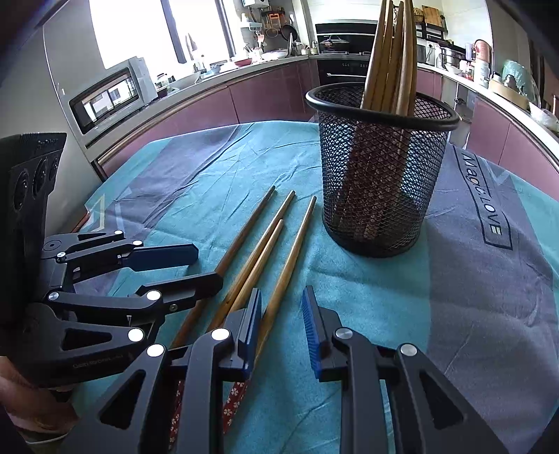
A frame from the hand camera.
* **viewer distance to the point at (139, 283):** 157 mm
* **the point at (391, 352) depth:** 68 mm
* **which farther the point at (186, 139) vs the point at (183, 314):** the point at (186, 139)
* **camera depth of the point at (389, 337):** 102 mm
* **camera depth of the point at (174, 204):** 221 mm
